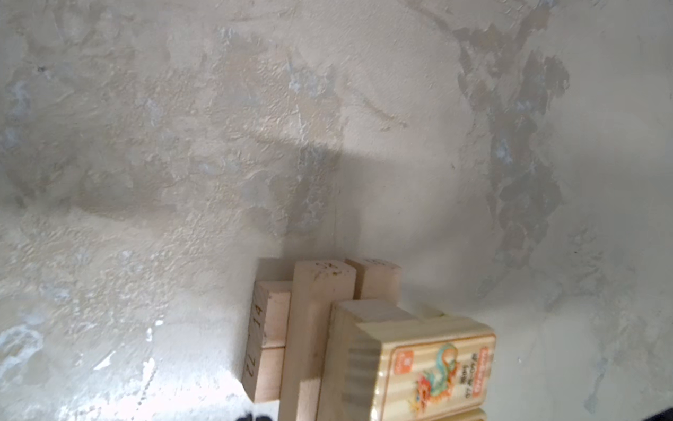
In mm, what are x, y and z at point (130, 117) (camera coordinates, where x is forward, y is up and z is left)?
(122, 33, 79)

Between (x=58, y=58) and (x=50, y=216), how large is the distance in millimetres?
53

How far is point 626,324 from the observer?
461 millimetres

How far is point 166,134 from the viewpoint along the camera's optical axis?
132 mm

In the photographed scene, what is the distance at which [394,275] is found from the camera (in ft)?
0.596

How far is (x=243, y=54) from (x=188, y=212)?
0.223ft

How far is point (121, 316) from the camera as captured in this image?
0.131m

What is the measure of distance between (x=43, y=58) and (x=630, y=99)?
0.453 metres

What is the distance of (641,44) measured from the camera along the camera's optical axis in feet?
1.248

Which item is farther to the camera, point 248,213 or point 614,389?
point 614,389

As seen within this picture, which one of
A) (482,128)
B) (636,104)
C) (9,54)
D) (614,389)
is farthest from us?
(614,389)

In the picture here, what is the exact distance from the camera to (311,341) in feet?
0.513

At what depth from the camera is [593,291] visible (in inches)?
15.69

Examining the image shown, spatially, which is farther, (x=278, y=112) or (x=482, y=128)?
(x=482, y=128)

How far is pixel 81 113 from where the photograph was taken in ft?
0.366

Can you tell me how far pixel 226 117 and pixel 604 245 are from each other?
38.5cm

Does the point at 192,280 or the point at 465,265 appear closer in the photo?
the point at 192,280

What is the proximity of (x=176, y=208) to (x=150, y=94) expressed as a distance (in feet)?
0.144

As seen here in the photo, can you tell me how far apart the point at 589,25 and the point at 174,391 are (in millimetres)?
374

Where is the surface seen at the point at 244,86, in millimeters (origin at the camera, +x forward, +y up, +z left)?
(150, 51, 41)

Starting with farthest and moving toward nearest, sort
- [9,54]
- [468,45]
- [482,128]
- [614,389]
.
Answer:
[614,389] → [482,128] → [468,45] → [9,54]

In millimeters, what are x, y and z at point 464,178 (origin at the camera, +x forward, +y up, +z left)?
(255, 20, -78)

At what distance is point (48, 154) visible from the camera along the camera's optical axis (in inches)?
4.20
